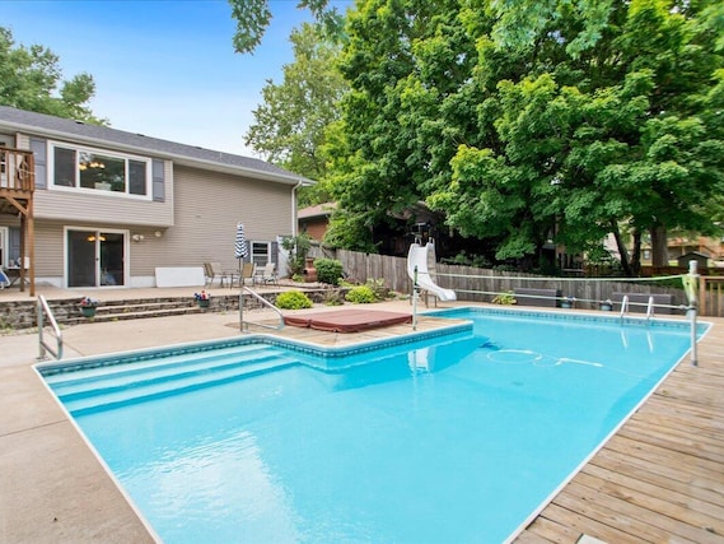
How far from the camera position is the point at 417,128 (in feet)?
47.7

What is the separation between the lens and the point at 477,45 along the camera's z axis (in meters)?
12.3

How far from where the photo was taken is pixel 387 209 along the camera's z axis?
17.2 meters

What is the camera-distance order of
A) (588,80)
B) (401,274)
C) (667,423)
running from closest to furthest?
(667,423)
(588,80)
(401,274)

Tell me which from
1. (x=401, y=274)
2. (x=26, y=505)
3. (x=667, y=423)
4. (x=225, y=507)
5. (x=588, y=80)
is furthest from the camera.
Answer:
(x=401, y=274)

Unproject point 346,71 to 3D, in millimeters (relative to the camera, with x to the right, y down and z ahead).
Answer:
(-661, -8463, 16927)

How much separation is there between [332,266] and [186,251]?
17.4 feet

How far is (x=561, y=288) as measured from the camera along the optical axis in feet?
42.1

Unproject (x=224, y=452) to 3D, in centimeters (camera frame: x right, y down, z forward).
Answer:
(-130, 171, 375)

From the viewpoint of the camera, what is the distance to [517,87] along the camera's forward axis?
1148 cm

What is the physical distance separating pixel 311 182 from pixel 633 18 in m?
11.9

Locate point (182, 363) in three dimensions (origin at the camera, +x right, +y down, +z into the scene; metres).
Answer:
(-2.79, 1.42, 6.14)

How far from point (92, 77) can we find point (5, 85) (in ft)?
21.4

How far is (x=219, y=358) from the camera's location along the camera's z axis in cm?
659

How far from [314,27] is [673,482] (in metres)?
3.83

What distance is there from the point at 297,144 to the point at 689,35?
69.5ft

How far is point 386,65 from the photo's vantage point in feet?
53.0

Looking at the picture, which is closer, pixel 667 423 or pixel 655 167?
pixel 667 423

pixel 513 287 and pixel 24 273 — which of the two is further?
pixel 513 287

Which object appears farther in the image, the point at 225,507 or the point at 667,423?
the point at 667,423

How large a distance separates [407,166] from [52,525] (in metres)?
15.1

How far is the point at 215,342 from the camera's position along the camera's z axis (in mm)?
6896

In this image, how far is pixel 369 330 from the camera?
826cm
